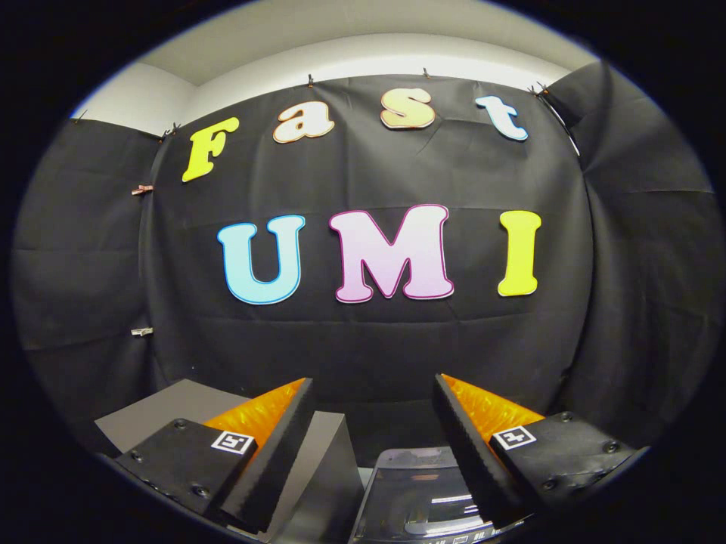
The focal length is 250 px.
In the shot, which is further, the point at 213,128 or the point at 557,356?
the point at 213,128

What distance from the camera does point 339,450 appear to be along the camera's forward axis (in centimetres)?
25.9

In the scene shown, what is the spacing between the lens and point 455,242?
0.70 meters

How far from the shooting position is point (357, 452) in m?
0.73

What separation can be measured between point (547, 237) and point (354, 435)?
1.08m

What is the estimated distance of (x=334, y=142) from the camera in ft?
2.36

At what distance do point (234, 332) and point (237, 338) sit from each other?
30 mm

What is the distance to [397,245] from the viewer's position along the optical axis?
71.8cm

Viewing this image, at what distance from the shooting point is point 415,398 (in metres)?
0.71

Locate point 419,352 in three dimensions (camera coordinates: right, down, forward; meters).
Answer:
(0.173, 0.285, 0.715)

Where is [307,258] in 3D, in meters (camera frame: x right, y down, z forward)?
(-0.169, -0.047, 0.741)

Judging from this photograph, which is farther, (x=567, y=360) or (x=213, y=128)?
(x=213, y=128)

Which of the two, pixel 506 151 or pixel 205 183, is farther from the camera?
pixel 205 183

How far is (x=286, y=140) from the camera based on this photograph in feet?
2.40

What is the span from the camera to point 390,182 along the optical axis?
713mm

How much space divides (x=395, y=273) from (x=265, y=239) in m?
0.43

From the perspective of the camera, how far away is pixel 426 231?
0.71 meters

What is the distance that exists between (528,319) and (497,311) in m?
0.14

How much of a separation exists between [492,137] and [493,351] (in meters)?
0.86

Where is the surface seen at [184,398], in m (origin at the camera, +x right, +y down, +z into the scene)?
(-0.341, 0.266, 0.313)

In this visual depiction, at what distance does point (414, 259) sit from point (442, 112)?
0.65m
